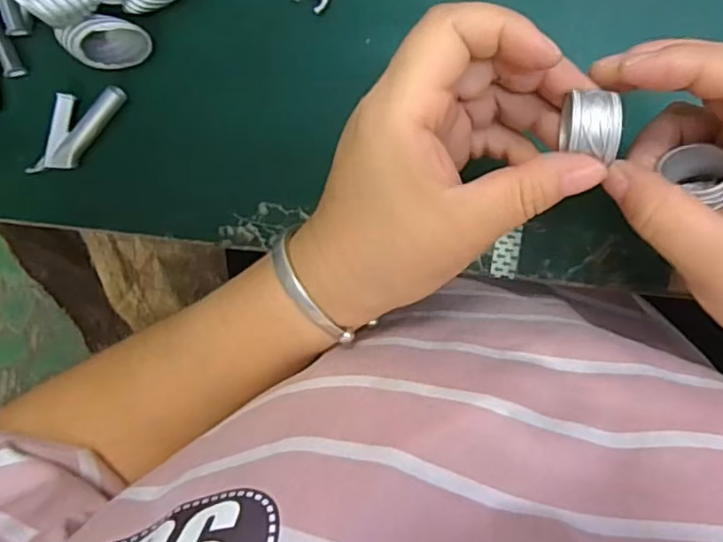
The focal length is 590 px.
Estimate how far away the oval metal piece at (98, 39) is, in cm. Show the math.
Edges: (57, 41), (152, 41)
True size ≈ 4.7 cm
Apparent size = 152 - 57 = 95 px
Distance from the camera = focal length * true size / apparent size = 590 * 4.7 / 95 = 29.2 cm
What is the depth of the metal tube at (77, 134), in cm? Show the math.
Edges: (108, 87), (42, 172)
True size ≈ 5.6 cm
Apparent size = sqrt((108 - 42)^2 + (172 - 87)^2) = 108 px
Distance from the camera = focal length * true size / apparent size = 590 * 5.6 / 108 = 30.6 cm
